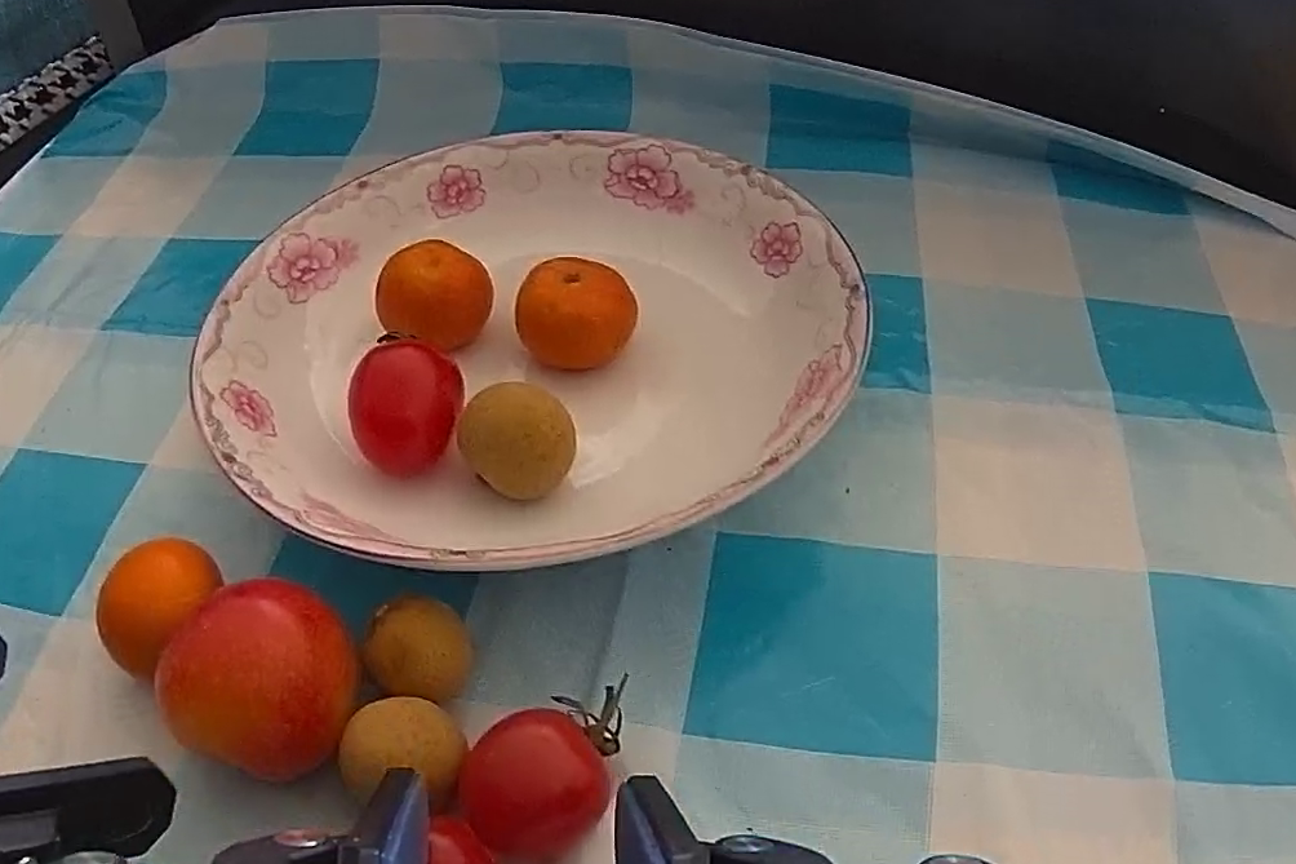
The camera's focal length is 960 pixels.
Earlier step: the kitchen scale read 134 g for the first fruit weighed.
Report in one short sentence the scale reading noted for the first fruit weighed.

The scale read 134 g for the first fruit.

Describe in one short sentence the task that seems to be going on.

The gripper seems to be moving small fruits between the table and the dish.

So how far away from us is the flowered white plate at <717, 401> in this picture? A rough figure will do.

25 cm.

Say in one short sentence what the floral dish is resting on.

The floral dish is on a blue and white checked tablecloth.

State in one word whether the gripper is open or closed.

Open

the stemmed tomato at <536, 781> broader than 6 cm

No.

